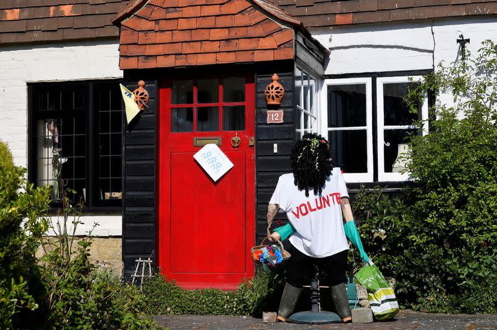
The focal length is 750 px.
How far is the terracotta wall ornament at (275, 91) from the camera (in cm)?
856.2
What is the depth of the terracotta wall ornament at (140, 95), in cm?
896.1
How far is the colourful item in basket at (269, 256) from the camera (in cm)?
729.7
